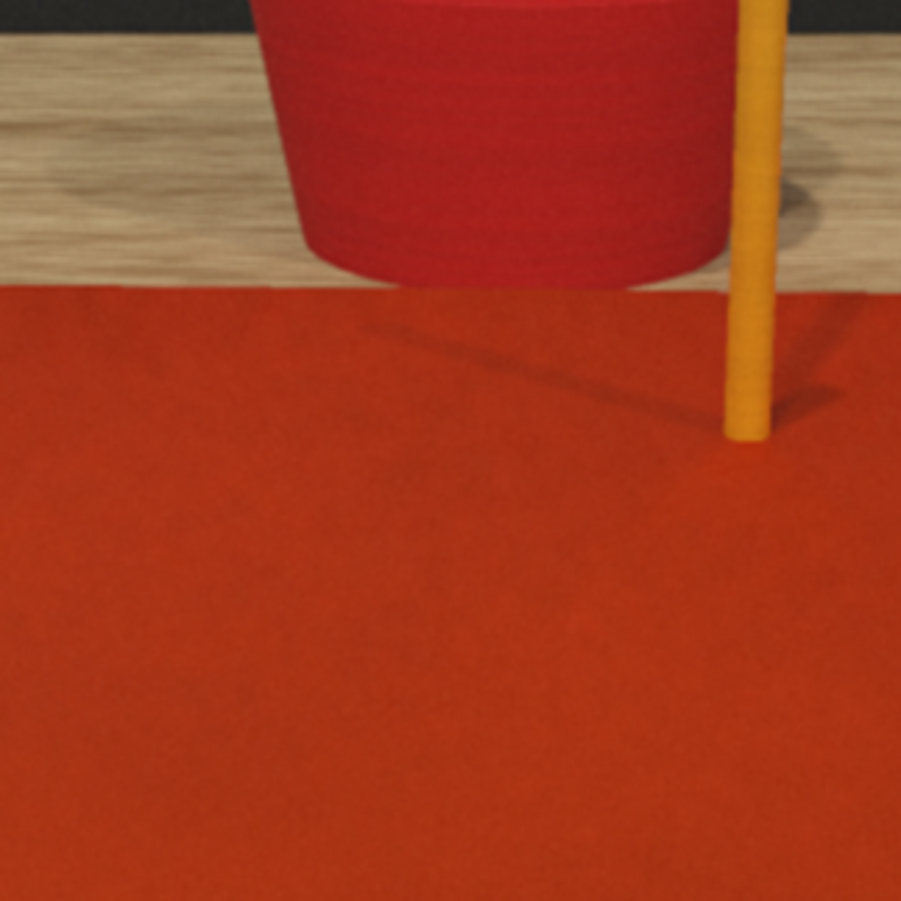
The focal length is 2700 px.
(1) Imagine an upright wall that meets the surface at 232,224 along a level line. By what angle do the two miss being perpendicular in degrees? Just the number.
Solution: 0
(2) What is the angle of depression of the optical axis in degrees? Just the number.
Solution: 20
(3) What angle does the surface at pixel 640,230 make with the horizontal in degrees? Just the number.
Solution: 79
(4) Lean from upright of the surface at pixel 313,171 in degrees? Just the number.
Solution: 11
